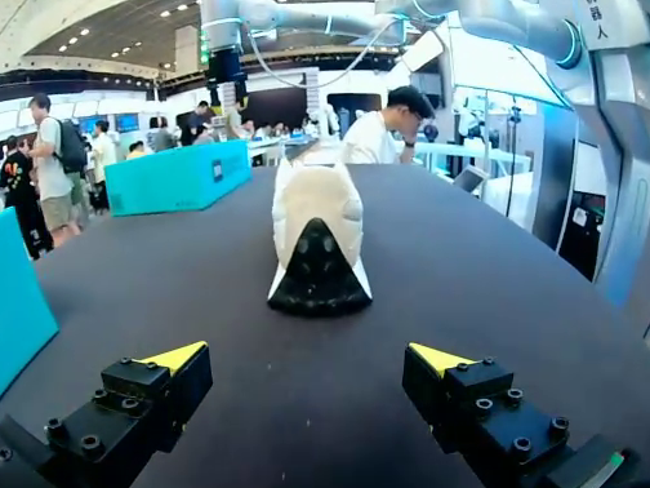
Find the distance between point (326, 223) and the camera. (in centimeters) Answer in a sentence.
Measured from the camera, point (326, 223) is 20.7 cm away.
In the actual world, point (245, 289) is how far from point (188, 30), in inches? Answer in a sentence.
A straight line from point (245, 289) to point (188, 30) would be 332.7 in long.
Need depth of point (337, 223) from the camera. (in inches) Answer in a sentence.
The camera is separated from point (337, 223) by 8.3 in.
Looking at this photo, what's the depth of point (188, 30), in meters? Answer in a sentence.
The estimated depth of point (188, 30) from the camera is 5.081 m.
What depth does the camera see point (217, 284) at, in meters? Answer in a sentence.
Point (217, 284) appears at a camera distance of 0.278 m.
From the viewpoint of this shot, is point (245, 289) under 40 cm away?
yep
